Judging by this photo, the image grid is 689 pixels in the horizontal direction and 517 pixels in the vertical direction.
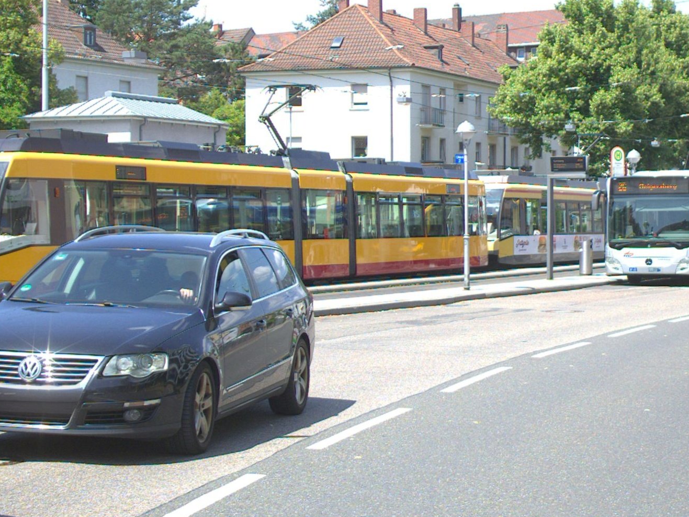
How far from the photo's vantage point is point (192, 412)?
11852mm

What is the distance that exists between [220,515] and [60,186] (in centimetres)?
2508

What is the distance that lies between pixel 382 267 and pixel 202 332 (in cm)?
3618

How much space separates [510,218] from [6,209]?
99.1 feet

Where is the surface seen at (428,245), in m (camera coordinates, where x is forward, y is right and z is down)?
(51.45, 2.42, -0.38)

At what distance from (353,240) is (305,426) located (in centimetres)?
3273

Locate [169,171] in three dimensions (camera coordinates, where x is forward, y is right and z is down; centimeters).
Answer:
(3751, -364, -180)

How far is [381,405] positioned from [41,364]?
15.1 ft

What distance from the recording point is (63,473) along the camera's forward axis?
11133mm

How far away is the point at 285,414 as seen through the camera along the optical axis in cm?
1491

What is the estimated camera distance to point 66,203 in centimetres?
3402

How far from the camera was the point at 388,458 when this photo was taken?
12035 millimetres

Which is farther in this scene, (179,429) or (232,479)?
(179,429)

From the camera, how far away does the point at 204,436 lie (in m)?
11.9

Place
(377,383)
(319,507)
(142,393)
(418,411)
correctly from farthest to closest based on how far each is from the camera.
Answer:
(377,383) > (418,411) > (142,393) > (319,507)

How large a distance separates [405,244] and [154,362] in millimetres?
38318

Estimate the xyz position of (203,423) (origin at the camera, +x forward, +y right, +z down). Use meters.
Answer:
(11.87, -0.93, 1.08)

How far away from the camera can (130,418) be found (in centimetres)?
1147

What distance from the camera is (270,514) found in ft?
31.6

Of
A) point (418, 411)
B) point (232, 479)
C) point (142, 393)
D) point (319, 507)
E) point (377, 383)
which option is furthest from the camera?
point (377, 383)

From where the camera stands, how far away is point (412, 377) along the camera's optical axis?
59.7 feet
